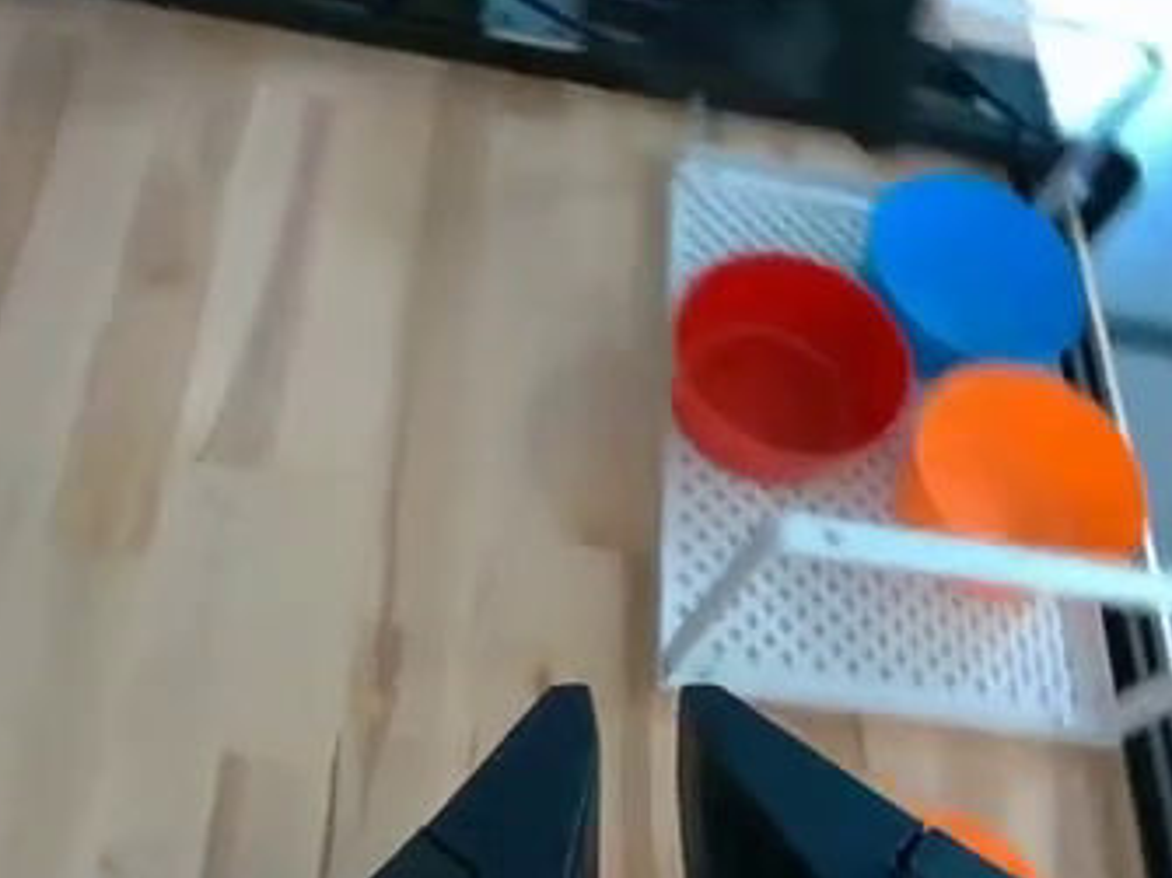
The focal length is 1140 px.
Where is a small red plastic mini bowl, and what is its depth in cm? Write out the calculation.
Position in the image: (788, 390)
Edges: (676, 369), (907, 369)
Span in the image = 907 - 676 = 231 px
Real span ≈ 11.1 cm
Distance from the camera = focal length * real span / span in the image = 1140 * 11.1 / 231 = 54.8 cm
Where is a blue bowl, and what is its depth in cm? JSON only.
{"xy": [967, 264], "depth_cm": 59.9}
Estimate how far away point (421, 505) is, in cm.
51.6
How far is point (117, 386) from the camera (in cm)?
51.3
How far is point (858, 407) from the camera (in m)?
0.57
